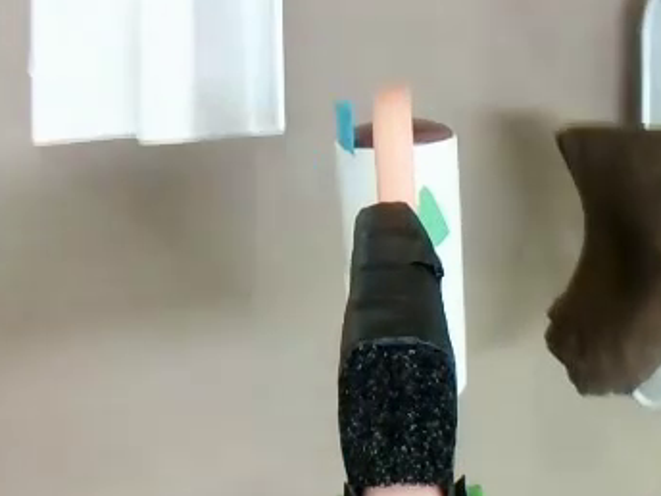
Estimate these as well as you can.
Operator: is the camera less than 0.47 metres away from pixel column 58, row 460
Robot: yes
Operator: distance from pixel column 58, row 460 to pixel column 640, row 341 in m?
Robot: 0.34 metres
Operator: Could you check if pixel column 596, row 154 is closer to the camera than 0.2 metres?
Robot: no
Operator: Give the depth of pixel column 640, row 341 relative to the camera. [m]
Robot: 0.36 metres
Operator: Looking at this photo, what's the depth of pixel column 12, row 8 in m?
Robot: 0.33 metres
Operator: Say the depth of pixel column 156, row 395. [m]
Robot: 0.39 metres
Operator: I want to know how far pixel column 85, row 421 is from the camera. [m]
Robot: 0.37 metres
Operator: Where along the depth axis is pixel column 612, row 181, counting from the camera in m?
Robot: 0.37 metres
